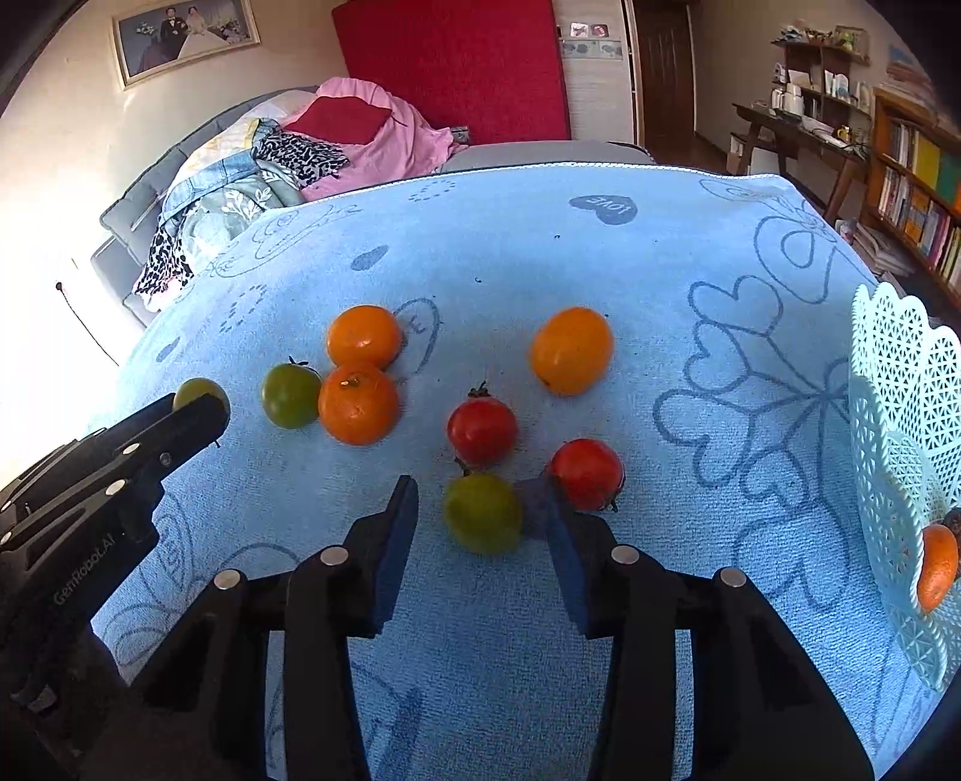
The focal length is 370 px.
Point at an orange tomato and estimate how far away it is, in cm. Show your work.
Pixel: (358, 405)
Endpoints: (358, 363), (358, 445)
Apparent span = 445 − 363 = 82 px
True span ≈ 3.7 cm
Distance = focal length × true span ÷ apparent span = 370 × 3.7 ÷ 82 = 16.7 cm
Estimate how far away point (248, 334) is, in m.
0.255
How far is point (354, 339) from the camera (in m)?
0.184
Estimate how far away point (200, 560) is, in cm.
14.0
